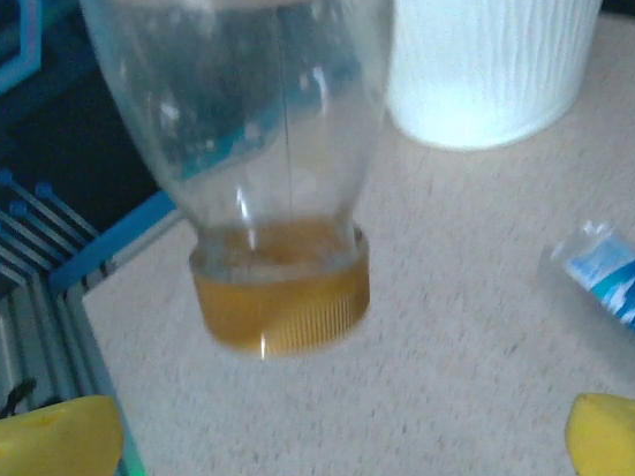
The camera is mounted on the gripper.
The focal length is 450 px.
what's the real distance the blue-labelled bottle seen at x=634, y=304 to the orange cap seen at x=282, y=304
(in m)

0.281 m

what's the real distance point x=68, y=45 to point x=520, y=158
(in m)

0.501 m

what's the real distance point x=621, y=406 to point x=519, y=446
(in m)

0.261 m

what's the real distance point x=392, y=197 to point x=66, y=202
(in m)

0.421 m

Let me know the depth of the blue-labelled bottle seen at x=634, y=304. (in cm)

27.7 cm

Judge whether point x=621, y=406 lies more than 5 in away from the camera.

no

